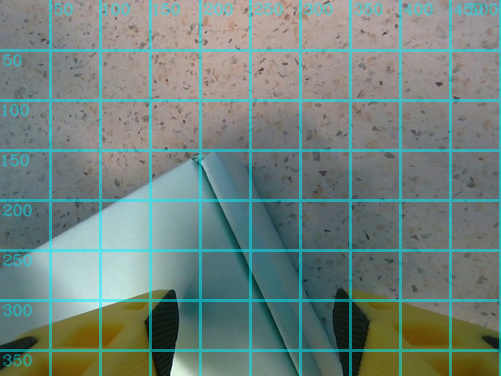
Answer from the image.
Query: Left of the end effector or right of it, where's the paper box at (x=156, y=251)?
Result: Left.
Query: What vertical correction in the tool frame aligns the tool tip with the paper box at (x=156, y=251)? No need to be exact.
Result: 1 centimeter up.
